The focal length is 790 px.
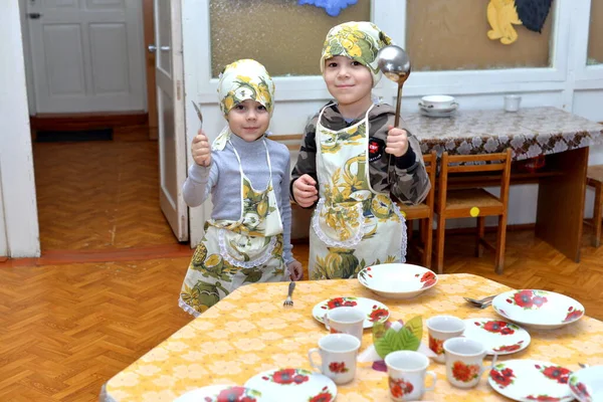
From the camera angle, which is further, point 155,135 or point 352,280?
point 155,135

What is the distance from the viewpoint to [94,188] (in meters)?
5.31

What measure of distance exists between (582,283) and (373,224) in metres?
1.86

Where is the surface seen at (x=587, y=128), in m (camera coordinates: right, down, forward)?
(1.39, -0.35, 3.81)

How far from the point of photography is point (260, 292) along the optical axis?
1.92 meters

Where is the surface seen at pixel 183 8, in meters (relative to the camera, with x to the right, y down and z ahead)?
(-0.57, -0.93, 3.78)

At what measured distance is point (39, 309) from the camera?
343 cm

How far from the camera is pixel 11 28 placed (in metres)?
3.76

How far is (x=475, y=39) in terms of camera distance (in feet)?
13.7

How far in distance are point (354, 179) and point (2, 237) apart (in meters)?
2.42

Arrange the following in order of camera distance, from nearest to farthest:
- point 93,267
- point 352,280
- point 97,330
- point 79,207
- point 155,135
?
point 352,280 → point 97,330 → point 93,267 → point 79,207 → point 155,135

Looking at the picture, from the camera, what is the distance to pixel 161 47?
14.0ft

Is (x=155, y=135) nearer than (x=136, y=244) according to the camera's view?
No

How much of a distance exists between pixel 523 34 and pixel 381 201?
2.29 meters

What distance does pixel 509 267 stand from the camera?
156 inches

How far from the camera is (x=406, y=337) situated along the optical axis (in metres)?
1.52

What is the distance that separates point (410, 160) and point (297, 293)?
486 mm

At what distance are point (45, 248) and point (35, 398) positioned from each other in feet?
5.29

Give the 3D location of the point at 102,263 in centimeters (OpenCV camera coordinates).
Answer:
(-101, 32, 396)

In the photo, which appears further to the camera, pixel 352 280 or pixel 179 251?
pixel 179 251

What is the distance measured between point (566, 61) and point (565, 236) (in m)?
0.96

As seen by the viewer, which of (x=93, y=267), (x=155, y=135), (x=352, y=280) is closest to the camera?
(x=352, y=280)

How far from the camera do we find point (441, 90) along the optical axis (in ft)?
13.6
